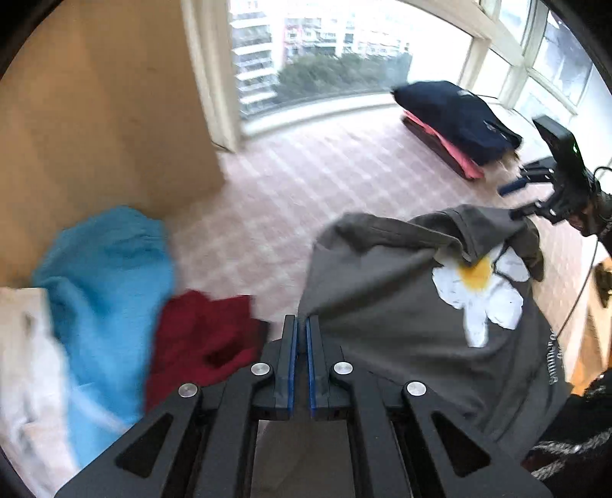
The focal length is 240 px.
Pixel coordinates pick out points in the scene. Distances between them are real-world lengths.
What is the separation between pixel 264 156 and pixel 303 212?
121 millimetres

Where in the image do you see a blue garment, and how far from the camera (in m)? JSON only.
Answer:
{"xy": [107, 275], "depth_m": 0.184}

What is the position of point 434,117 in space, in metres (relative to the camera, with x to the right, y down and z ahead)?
(0.217, -0.238, 0.296)

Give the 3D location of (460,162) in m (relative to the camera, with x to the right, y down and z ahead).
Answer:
(0.258, -0.161, 0.303)

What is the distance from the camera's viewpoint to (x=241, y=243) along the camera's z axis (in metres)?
0.251

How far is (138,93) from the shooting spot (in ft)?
0.461

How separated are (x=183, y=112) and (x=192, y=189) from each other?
10.3cm

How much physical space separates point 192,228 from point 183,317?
0.121m

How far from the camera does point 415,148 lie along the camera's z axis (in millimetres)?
341

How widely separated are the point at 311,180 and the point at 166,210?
194 mm

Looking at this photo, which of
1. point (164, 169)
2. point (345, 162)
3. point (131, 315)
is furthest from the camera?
point (345, 162)

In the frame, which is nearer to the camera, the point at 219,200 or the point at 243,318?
the point at 243,318

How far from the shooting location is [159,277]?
0.211 m

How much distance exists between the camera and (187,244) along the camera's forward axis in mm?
251

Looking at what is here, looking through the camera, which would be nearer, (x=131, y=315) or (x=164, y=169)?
(x=131, y=315)

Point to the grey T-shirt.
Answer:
(386, 307)

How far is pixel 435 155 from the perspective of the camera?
0.337 m

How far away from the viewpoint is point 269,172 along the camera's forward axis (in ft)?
0.995

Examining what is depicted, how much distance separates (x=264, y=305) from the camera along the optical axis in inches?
8.63
